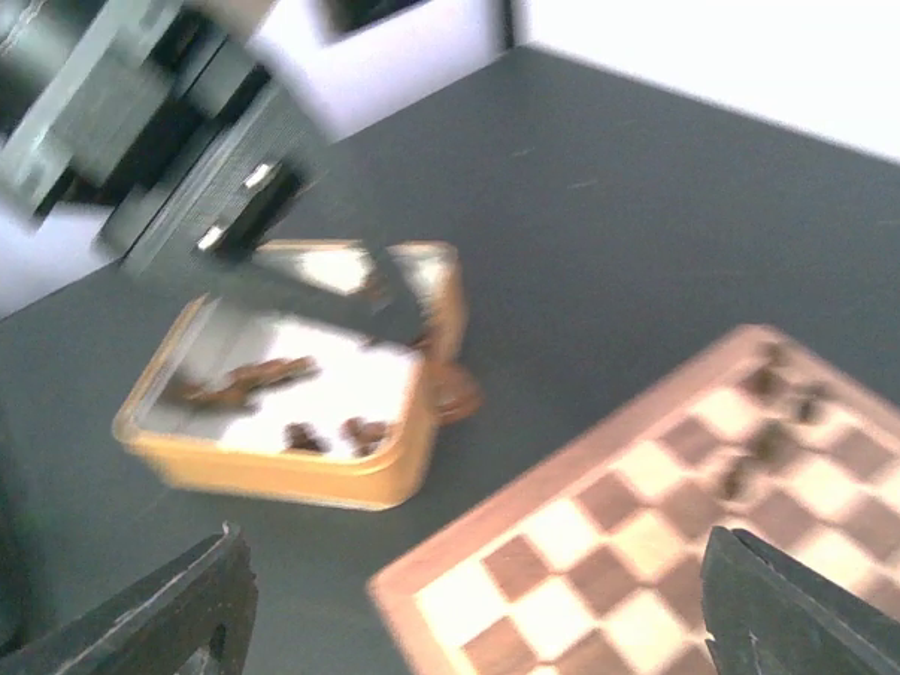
Break down the path from the hand to the board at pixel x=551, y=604 into its three gripper-frame parts. Measure in inches. -> right: 1.5; down: 6.3; forward: 5.2
how far ahead of the gripper tips is the gold tin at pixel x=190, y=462 along its axis
Measure in inches. Leave out the unit. -> 8.4
What is the lateral distance, with direction, from the gripper tips to the gold tin in inches? -> left: 6.7
